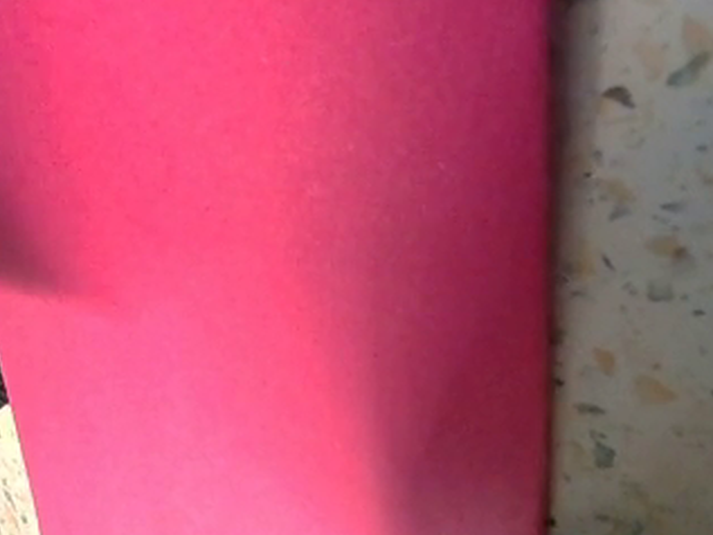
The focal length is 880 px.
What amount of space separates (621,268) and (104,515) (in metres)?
0.106

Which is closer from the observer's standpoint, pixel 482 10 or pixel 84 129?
pixel 482 10

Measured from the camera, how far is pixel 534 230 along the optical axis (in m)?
0.072

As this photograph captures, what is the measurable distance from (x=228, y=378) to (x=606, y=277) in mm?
52

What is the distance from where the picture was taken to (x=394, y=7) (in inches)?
2.81

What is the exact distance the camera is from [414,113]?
7.4 cm

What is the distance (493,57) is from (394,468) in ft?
0.147

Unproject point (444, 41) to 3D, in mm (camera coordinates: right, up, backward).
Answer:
(7, 18, -70)

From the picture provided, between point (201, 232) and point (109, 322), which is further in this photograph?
point (109, 322)

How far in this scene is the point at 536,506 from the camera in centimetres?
8.2

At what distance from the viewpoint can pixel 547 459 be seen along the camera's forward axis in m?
0.080

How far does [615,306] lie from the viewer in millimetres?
70

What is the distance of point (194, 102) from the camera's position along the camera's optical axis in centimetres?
9.2

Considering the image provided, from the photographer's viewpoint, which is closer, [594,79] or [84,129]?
[594,79]

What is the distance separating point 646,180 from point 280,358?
0.156 feet

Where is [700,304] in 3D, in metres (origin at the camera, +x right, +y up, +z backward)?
(0.026, -0.003, -0.065)

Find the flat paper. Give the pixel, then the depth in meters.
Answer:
[241, 158], 0.090 meters

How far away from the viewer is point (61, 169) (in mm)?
114
